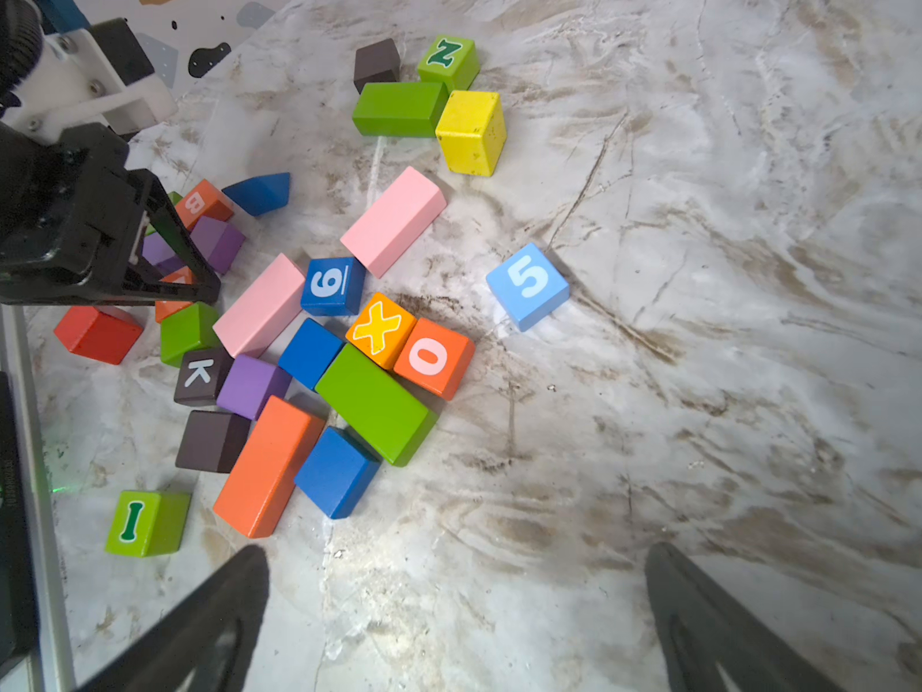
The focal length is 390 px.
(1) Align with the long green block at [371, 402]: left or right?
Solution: Left.
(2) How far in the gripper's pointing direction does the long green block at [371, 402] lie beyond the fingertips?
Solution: 9 cm.
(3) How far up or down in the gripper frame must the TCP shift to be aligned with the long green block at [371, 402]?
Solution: Down: 2 cm.
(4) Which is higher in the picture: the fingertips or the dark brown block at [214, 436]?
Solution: The dark brown block at [214, 436].
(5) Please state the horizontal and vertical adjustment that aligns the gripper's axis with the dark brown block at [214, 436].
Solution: Left: 13 cm, down: 5 cm.
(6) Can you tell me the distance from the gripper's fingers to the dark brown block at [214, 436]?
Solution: 17 cm.
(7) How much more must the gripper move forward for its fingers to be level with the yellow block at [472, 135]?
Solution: 17 cm.
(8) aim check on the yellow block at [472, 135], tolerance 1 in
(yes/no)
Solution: No.
